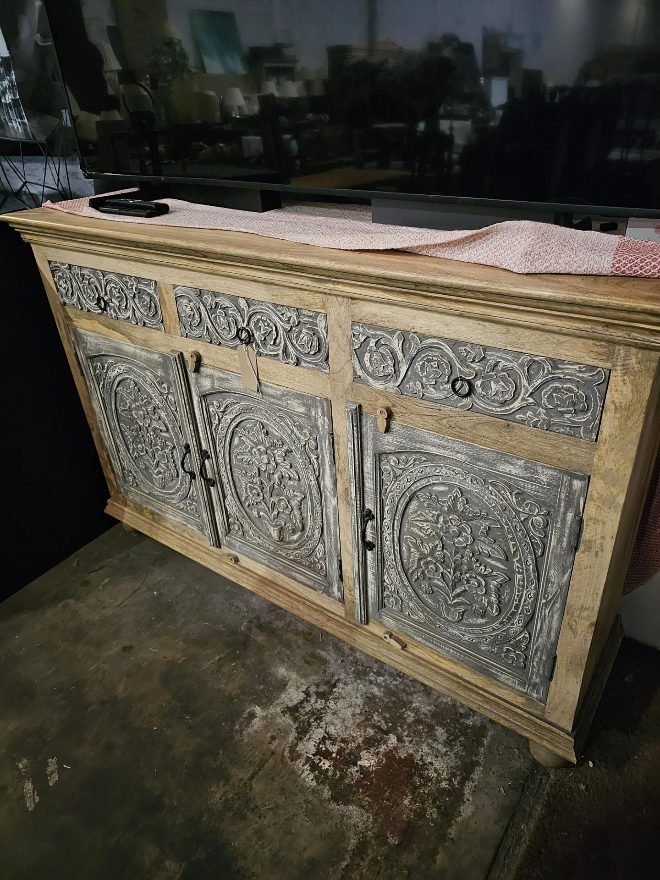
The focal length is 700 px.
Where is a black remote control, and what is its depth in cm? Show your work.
Location: (129, 206)
Endpoints: (90, 202), (168, 210)
Size in the image = sqrt((168 - 90)^2 + (210 - 202)^2) = 78 px
Real size: about 16.3 cm
Depth = focal length * real size / size in the image = 700 * 16.3 / 78 = 146.3 cm
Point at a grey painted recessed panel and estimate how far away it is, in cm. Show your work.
Location: (467, 550)
Endpoints: (354, 405), (549, 679)
Size in the image = sqrt((549 - 354)^2 + (679 - 405)^2) = 336 px
Real size: about 59.0 cm
Depth = focal length * real size / size in the image = 700 * 59.0 / 336 = 122.9 cm
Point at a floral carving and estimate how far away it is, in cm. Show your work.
Location: (486, 376)
Endpoints: (354, 350), (602, 407)
Size in the image = sqrt((602 - 354)^2 + (407 - 350)^2) = 254 px
Real size: about 38.4 cm
Depth = focal length * real size / size in the image = 700 * 38.4 / 254 = 105.8 cm
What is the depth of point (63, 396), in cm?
181.3
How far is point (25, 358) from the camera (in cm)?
170.0
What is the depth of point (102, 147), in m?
1.585
